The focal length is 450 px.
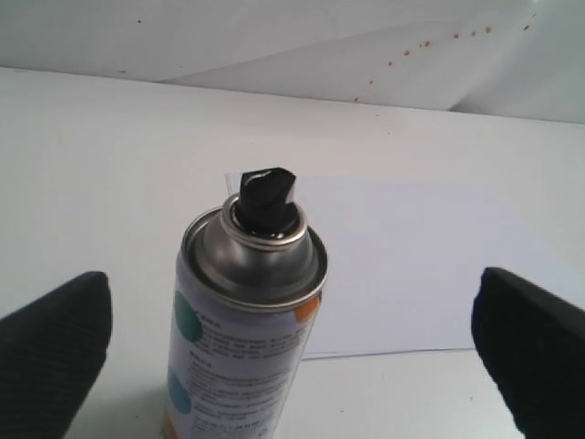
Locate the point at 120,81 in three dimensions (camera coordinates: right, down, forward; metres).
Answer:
(-0.212, -0.171, 0.552)

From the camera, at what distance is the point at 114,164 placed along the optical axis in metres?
0.42

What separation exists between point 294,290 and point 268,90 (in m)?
0.49

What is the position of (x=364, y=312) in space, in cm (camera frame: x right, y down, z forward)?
(5.4, 7.0, 34.6)

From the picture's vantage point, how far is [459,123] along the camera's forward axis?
66.7cm

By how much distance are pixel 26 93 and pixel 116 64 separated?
0.11 metres

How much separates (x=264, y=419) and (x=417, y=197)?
333 mm

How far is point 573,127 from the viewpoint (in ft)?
2.44

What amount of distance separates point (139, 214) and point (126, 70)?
264 millimetres

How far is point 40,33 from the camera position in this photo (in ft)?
1.66

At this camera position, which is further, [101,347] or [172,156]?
[172,156]

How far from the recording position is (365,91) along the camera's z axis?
637mm

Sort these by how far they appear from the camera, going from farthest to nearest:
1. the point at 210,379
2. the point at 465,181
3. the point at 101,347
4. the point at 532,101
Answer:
1. the point at 532,101
2. the point at 465,181
3. the point at 210,379
4. the point at 101,347

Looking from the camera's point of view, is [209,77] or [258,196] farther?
[209,77]

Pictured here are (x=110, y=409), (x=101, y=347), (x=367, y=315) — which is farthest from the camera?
(x=367, y=315)

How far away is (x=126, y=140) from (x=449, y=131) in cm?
43.2

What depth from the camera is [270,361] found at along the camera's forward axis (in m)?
0.18

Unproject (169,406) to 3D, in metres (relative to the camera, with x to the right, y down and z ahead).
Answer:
(-0.058, 0.088, 0.219)

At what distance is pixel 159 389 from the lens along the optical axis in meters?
0.27

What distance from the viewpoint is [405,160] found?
0.54 metres

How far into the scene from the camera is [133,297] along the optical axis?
0.31 metres

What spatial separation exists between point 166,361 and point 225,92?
1.308 ft

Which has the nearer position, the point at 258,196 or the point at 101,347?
the point at 101,347
